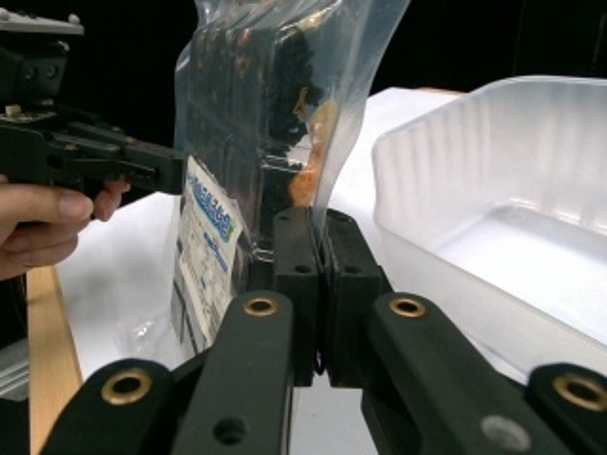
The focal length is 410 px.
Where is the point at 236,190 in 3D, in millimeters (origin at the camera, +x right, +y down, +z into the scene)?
(-26, -14, 158)

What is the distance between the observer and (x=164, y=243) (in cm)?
36.7

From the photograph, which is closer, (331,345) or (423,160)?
(331,345)

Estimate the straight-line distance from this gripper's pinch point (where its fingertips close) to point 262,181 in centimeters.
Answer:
3.3

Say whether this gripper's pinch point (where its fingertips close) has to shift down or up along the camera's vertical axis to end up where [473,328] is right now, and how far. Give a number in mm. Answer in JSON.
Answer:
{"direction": "down", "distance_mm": 43}

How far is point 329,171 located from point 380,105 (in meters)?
0.46

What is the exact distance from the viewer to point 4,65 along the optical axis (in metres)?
0.22

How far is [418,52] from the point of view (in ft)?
4.62

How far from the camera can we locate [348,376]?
0.280 ft

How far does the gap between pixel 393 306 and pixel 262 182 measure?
69 millimetres

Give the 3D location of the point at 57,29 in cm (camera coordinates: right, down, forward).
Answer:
(-14.6, -11.8, 23.3)

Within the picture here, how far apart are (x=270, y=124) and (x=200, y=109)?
3.17 inches

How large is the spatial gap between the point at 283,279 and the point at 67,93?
1.05 meters

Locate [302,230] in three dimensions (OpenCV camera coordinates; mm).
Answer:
(0, 1, 103)

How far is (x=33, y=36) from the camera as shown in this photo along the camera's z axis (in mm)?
235

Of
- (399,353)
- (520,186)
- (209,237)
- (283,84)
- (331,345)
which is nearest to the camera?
(399,353)

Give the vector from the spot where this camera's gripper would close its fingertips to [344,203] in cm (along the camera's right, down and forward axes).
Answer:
(3.5, -3.0, 25.5)

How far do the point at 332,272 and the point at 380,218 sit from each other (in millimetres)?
171

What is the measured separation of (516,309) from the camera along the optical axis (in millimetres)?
178

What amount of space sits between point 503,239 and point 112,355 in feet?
0.89

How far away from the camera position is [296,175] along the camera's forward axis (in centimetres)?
13.1

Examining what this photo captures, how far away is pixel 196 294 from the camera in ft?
0.63

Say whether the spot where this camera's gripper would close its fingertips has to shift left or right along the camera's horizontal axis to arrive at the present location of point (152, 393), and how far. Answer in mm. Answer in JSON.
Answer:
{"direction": "left", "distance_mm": 22}

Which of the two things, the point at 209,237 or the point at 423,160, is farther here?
the point at 423,160

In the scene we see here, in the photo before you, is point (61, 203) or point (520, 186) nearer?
point (61, 203)

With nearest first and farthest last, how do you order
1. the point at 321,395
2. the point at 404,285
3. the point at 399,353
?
the point at 399,353, the point at 321,395, the point at 404,285

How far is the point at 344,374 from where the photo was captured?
8.5 centimetres
